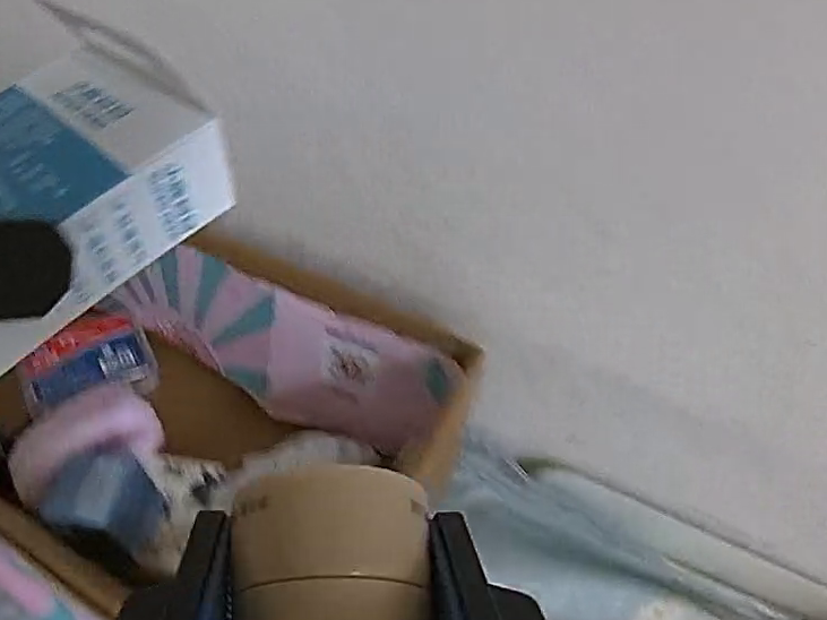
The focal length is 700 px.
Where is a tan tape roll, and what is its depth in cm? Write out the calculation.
Pixel: (333, 565)
Opposite edges: (233, 571), (428, 571)
Apparent span = 428 - 233 = 195 px
True span ≈ 3.1 cm
Depth = focal length · true span / apparent span = 700 · 3.1 / 195 = 11.1 cm
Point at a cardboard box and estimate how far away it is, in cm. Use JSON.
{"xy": [213, 422], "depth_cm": 36.8}
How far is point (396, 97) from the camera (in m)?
0.241
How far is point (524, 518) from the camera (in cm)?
33.1
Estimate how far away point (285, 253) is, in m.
0.329
